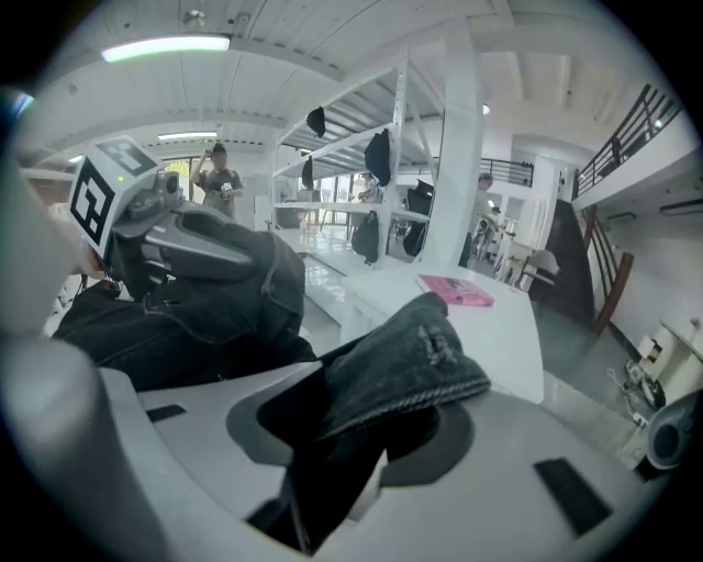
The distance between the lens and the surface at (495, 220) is 4.16 metres.
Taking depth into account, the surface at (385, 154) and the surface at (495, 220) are 5.82 metres apart.
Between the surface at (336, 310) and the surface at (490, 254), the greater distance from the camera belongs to the surface at (490, 254).
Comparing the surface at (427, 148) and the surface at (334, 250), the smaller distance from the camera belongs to the surface at (427, 148).
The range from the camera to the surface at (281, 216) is 2.70 metres.
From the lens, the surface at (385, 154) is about 0.63 metres away.
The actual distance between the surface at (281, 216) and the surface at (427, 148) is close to 2.62 metres.
